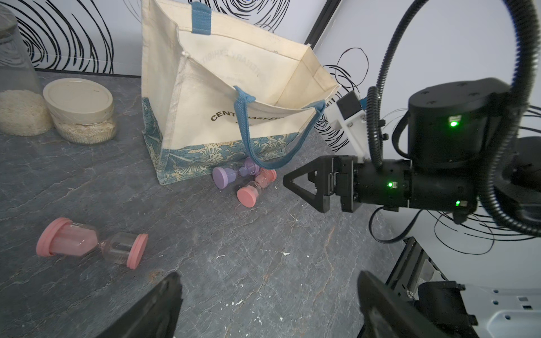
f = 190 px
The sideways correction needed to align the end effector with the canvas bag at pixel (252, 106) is 2.3 cm left.
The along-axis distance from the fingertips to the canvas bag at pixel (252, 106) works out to 22.2 cm.
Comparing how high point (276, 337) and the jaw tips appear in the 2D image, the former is lower.
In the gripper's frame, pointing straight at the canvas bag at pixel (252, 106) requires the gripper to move up.
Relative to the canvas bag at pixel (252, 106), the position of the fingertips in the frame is lower.
